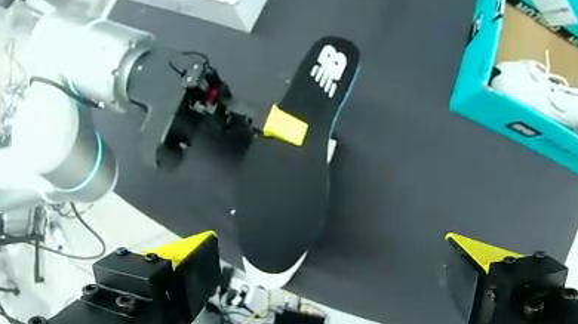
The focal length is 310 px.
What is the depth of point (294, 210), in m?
0.282
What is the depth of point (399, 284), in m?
0.503
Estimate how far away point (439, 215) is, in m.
0.519
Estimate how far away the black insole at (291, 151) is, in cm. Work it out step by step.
Actual size ≈ 7.2 cm
Endpoints: (253, 143), (327, 160)
Size in pixels = √((327 − 253)² + (160 − 143)²) = 76 px
Distance from the camera = focal length × actual size / size in pixels = 310 × 7.2 / 76 = 29.4 cm
